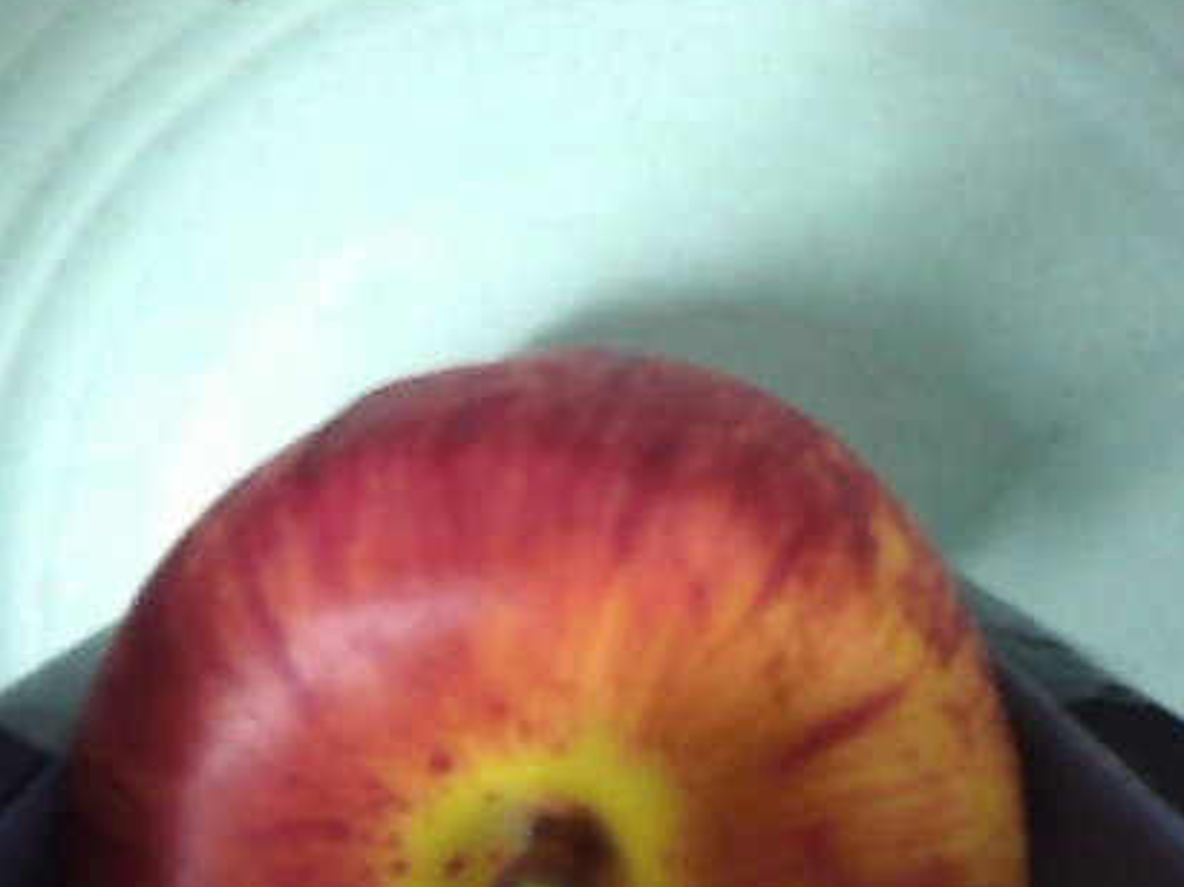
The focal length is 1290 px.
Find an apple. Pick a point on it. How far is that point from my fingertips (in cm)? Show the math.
Where the fingertips would meet: pixel (572, 598), depth ≈ 13.4 cm
Apple: pixel (551, 698), depth ≈ 7.8 cm
Ahead = object depth - fingertip depth = 7.8 - 13.4 = -5.6 cm
Right of the fingertips ≈ -0.1 cm
Down from the fingertips ≈ -0.5 cm
Distance = √(ahead² + right² + down²) = √((-5.6)² + (-0.1)² + (-0.5)²) = 5.6 cm
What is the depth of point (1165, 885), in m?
0.086
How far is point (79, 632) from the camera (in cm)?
14.5
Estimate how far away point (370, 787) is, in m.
0.077
